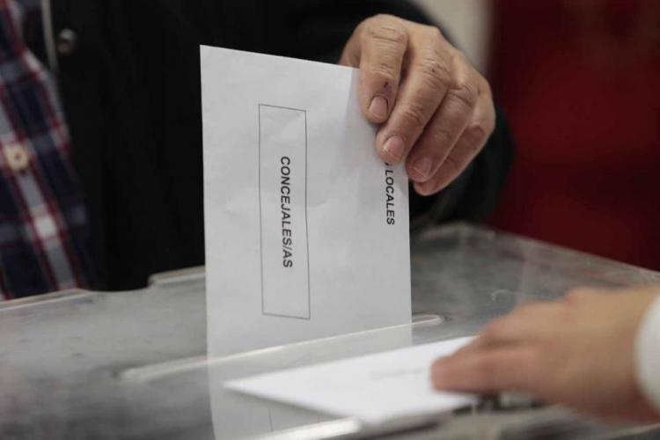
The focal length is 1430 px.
<question>I'm trying to figure out if pixel (384,90) or pixel (145,245) is closer to the camera. Which?
A. pixel (384,90)
B. pixel (145,245)</question>
<answer>A</answer>
<question>For this image, determine the depth of the white envelope seen at (296,207).
A. 53.2 inches
B. 29.4 inches</question>
<answer>B</answer>
<question>Pixel (424,94) is less than 70 inches from camera, true?
A. Yes
B. No</question>
<answer>A</answer>
